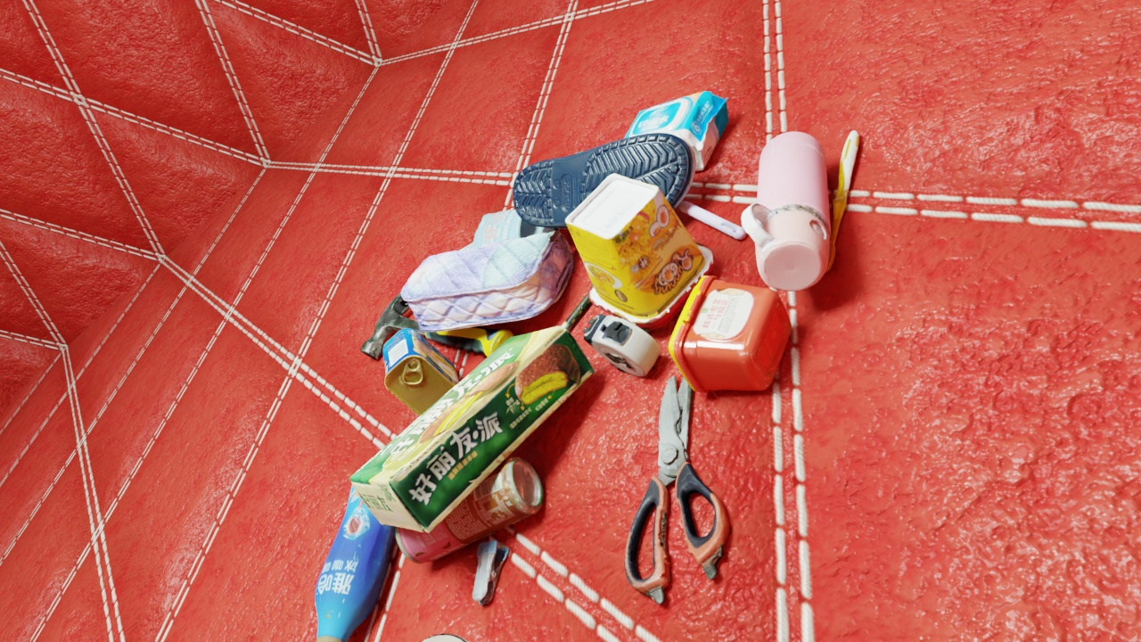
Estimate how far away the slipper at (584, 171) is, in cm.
98.7
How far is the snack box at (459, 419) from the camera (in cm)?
80.6
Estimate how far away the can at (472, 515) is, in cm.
79.5
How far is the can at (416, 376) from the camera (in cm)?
98.5
